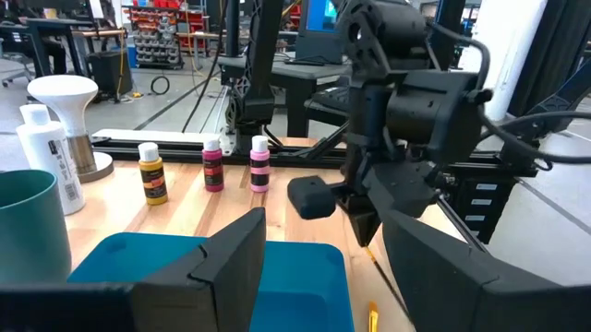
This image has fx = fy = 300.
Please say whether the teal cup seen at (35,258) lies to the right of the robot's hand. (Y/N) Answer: N
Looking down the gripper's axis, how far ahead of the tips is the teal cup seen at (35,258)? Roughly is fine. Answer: approx. 0.15 m
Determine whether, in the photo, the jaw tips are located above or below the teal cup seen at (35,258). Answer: above
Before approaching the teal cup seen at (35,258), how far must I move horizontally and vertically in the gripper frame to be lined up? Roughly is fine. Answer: left by 0.27 m, down by 0.13 m
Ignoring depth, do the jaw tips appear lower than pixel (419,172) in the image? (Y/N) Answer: Y
